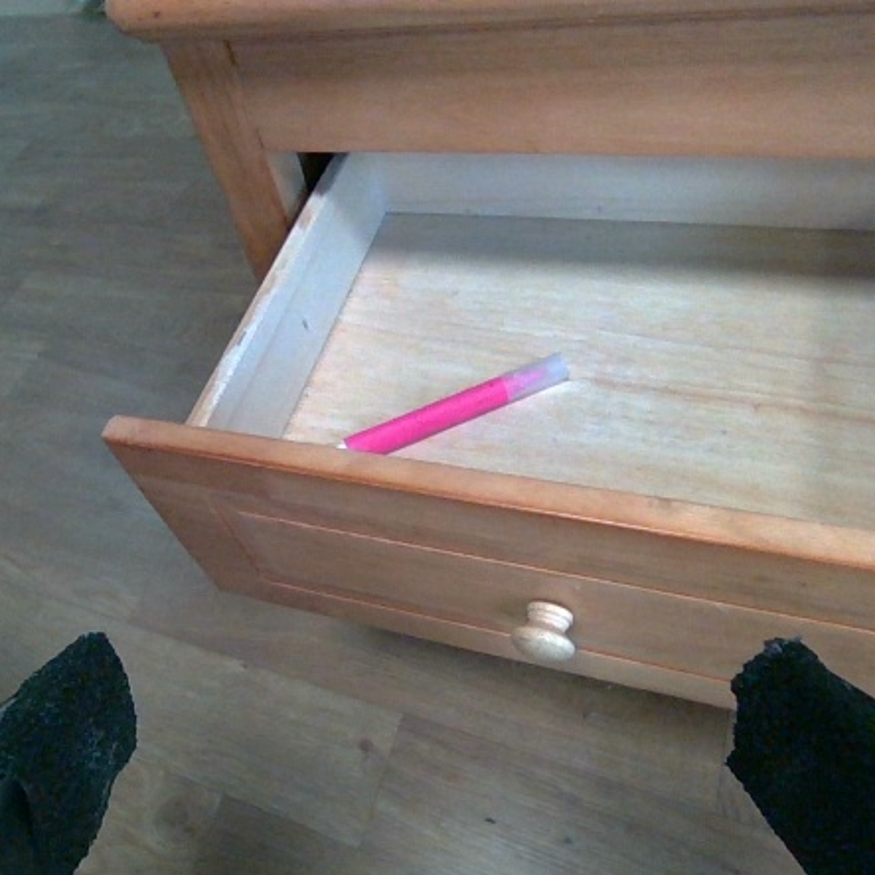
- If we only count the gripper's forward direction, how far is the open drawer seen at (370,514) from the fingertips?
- roughly 7.1 inches
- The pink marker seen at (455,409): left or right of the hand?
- right
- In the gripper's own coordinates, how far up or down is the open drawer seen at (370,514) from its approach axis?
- down by 3.7 inches
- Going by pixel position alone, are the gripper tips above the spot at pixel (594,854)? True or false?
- true
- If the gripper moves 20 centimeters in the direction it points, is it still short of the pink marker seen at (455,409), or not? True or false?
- true
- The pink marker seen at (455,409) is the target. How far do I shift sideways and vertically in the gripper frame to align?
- right by 1.8 inches, then down by 4.2 inches
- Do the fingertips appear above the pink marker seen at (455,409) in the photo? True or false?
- false
